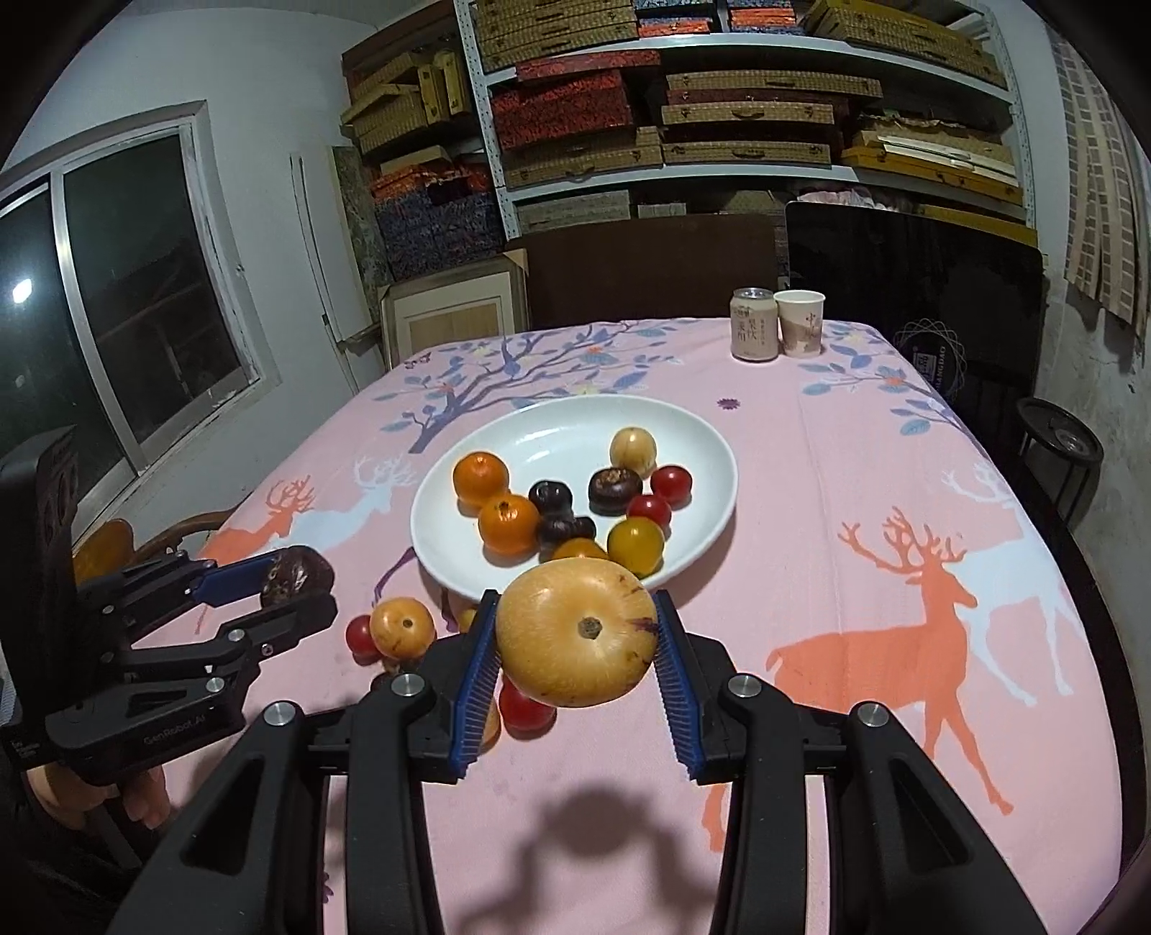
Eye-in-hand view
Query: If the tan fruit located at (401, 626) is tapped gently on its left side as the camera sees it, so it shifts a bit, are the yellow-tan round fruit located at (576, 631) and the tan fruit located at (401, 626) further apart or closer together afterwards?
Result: Closer together.
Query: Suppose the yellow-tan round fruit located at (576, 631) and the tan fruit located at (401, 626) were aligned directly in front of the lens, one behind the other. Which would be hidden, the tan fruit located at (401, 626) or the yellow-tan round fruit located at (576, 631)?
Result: The tan fruit.
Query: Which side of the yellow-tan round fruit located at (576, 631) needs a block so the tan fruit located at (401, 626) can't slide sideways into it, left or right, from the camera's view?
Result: Left.
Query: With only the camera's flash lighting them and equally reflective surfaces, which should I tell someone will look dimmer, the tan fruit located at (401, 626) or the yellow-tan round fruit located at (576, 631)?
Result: The tan fruit.
